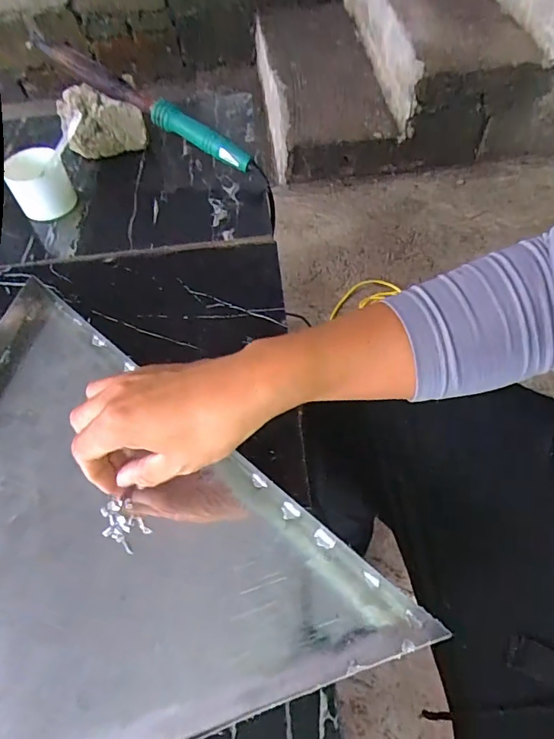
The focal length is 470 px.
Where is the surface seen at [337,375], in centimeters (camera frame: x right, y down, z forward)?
(4.0, 0.4, 31.5)

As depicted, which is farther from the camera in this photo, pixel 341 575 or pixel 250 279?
pixel 250 279

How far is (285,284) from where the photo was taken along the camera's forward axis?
1.288 metres

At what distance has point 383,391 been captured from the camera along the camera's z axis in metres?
0.345

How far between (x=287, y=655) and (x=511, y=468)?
23.9cm

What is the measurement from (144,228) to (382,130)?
126.8 cm

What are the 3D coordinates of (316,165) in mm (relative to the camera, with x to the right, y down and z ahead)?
(130, -661, 1538)

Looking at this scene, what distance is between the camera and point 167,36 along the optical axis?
217.0 centimetres

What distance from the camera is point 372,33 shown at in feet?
5.394

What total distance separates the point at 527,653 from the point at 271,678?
0.184m

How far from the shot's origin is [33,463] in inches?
15.02

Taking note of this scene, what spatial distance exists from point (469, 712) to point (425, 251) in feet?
4.059

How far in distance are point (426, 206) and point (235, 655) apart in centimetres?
145.5

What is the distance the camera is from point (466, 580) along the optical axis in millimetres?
368

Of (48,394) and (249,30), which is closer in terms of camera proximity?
(48,394)

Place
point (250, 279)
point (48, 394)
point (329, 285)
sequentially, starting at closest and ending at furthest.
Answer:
point (48, 394) → point (250, 279) → point (329, 285)

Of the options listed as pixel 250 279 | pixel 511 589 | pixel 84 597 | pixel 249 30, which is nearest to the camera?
pixel 84 597

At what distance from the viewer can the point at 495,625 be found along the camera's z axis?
13.66 inches

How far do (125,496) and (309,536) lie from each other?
142 mm

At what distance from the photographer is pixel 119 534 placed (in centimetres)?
34.6

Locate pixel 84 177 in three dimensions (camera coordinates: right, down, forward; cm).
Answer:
(-24.4, -24.3, 60.0)

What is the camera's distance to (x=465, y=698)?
323 mm

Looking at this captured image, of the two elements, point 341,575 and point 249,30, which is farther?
point 249,30
